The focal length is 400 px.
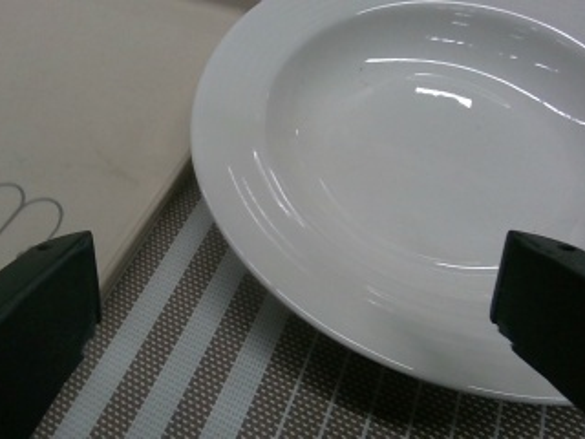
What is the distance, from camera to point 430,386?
0.142 metres

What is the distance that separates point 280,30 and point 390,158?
8.0cm

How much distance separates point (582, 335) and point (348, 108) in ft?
0.476

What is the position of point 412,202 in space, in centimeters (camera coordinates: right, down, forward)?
(5.1, -0.7, 17.6)

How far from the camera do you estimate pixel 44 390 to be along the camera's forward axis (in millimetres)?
65

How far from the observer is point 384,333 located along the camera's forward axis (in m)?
0.124

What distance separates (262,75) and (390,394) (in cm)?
13.7

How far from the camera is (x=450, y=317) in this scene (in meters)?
0.132

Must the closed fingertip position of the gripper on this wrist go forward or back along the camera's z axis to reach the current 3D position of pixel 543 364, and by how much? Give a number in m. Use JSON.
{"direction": "back", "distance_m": 0.029}

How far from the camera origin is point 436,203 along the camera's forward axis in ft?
0.577

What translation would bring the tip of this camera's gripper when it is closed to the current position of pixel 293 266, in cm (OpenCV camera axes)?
(0.1, 0.9, 2.1)

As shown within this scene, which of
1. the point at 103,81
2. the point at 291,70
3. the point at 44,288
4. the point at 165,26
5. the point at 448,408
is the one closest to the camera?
the point at 44,288

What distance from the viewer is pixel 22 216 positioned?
0.165 m

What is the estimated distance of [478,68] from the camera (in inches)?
8.35

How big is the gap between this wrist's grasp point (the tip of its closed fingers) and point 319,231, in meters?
0.046

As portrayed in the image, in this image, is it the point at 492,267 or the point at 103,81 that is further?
the point at 103,81

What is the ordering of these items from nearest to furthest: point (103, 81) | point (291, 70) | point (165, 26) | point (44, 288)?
point (44, 288)
point (291, 70)
point (103, 81)
point (165, 26)

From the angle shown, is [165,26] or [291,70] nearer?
[291,70]

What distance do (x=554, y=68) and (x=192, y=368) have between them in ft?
0.712

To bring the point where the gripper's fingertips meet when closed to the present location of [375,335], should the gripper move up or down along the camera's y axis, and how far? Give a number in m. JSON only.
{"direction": "down", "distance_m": 0.029}

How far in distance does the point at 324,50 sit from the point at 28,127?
154mm

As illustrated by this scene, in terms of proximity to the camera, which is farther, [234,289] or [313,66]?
[313,66]

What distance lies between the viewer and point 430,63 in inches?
8.38

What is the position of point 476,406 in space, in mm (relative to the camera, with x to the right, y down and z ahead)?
(62, 63, 140)

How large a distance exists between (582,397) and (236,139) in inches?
5.00

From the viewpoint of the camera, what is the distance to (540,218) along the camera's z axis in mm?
176

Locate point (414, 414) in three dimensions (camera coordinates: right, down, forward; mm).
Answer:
(41, 66, 137)
